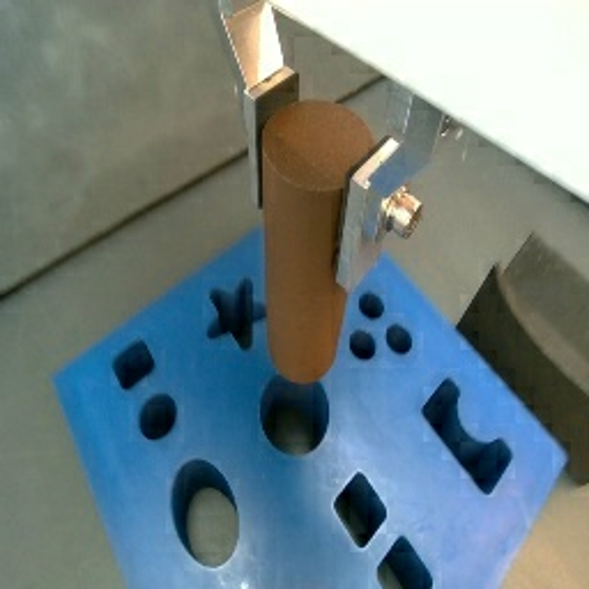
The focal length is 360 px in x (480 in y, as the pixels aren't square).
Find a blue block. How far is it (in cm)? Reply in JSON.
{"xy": [422, 468], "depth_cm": 21.0}
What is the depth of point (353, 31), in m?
0.083
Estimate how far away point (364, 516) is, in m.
0.226
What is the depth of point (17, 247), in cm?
30.3
